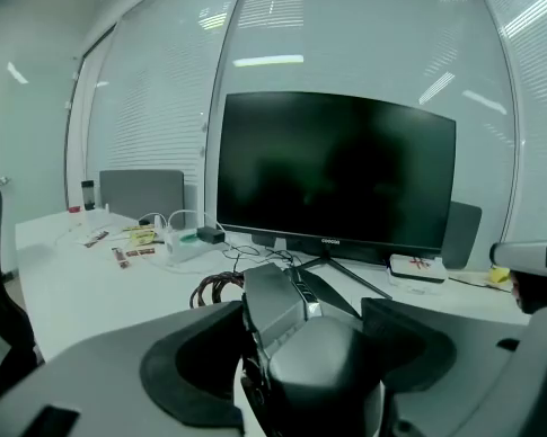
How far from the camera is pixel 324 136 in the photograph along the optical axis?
1.159 ft

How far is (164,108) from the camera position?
0.65 m

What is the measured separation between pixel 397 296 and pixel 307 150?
416mm

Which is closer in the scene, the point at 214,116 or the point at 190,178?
the point at 214,116

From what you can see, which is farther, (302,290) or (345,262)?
(345,262)

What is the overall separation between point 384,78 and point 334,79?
0.552 ft

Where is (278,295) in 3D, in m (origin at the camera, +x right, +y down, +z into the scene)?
(0.002, 0.041, 0.087)

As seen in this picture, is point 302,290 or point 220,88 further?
point 220,88

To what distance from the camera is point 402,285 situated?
1.144ft

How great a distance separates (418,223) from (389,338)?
1.343 feet

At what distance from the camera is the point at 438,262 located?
1.111 feet

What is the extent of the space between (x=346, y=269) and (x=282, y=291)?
15.66 inches

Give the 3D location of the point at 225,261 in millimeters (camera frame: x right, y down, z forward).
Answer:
(-143, 125, 490)

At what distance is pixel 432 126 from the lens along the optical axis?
0.906ft

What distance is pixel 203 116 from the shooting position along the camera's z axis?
0.59 metres

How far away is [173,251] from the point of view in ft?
1.45

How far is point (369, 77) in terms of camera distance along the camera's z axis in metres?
0.41
